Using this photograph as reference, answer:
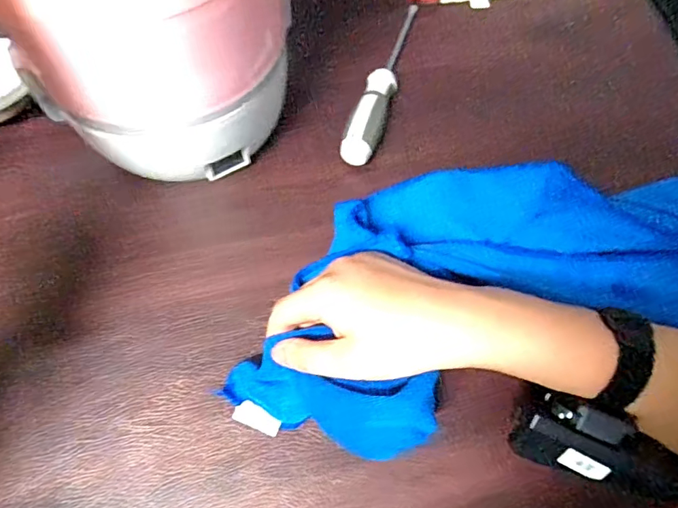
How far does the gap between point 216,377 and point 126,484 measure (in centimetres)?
8.1

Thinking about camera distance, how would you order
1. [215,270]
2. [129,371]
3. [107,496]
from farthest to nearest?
[215,270] > [129,371] > [107,496]

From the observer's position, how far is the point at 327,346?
0.925 feet

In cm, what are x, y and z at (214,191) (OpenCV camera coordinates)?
(-9.8, -4.9, 38.7)

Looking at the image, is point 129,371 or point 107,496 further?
point 129,371

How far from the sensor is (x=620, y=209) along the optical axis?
1.179 ft

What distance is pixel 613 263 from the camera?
35.8 centimetres

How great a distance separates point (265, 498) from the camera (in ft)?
0.99

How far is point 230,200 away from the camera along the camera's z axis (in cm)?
38.5

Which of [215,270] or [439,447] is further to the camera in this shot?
[215,270]

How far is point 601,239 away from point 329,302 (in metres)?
0.21

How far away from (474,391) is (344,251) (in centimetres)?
12.3

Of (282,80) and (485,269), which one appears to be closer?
(485,269)

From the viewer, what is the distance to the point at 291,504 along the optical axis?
299 millimetres

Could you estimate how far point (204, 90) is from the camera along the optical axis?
28.3 centimetres

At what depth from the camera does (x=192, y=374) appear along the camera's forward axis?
0.33 meters

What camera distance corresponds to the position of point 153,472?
0.999 ft

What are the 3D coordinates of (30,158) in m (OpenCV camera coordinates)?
(-0.245, -0.076, 0.391)

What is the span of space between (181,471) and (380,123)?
28.4 cm

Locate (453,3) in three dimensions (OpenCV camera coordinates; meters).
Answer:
(0.107, -0.236, 0.465)

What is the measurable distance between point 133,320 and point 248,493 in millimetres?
141

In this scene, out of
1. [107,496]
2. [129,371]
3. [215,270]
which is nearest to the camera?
[107,496]

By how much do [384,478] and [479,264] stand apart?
151 millimetres
